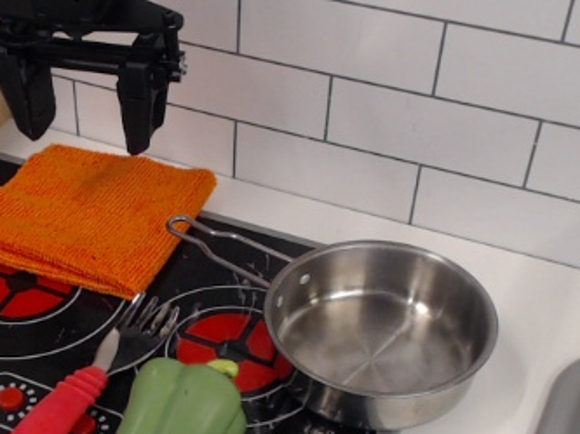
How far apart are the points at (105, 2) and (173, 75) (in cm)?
4.5
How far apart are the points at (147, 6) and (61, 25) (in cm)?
4.0
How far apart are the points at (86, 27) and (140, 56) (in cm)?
2.7
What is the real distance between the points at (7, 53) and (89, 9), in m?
0.050
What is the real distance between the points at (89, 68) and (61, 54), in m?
0.015
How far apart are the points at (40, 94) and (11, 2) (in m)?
0.051
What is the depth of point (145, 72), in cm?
47.3
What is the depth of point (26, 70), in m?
0.508
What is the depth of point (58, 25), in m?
0.472
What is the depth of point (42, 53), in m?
0.497
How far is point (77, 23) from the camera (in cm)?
47.0
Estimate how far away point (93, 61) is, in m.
0.490
